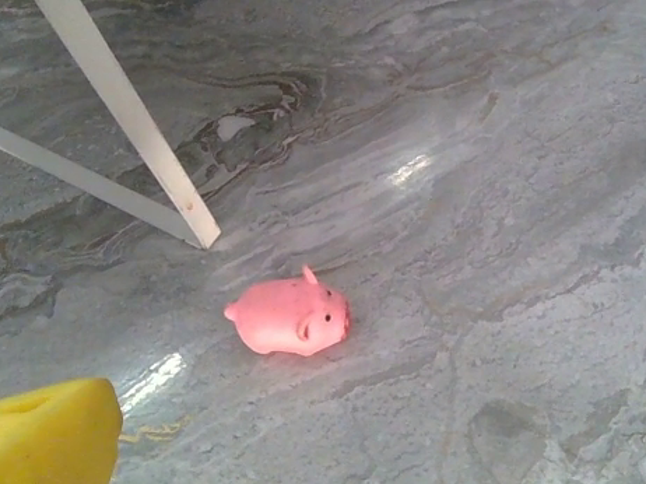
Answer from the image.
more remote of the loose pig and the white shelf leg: loose pig
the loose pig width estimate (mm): 45
